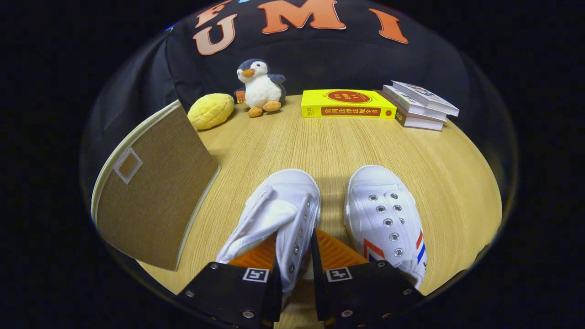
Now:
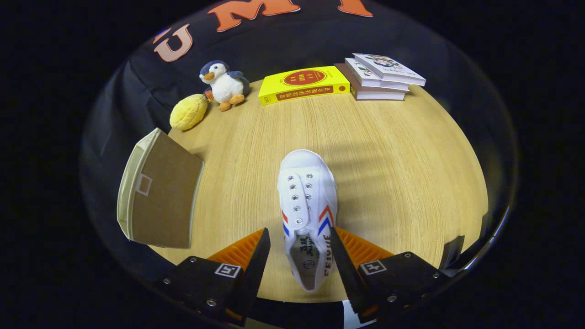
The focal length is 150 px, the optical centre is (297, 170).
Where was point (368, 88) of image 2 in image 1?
[413, 115]
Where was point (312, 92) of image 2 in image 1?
[359, 111]
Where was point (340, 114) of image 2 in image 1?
[392, 137]
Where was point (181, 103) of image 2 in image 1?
[207, 97]
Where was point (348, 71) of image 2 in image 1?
[389, 98]
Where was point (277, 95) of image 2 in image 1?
[322, 108]
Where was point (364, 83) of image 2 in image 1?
[410, 109]
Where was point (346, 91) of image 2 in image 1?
[391, 117]
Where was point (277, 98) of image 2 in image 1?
[321, 112]
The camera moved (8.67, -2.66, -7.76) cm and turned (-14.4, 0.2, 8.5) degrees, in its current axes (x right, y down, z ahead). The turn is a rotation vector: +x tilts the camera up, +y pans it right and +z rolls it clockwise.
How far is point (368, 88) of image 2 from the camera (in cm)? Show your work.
Same point in image 1: (413, 115)
Lens distortion: too large to triangulate
Depth: about 29.9 cm
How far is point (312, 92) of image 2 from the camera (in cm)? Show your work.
Same point in image 1: (359, 111)
Lens distortion: too large to triangulate
Depth: about 35.5 cm
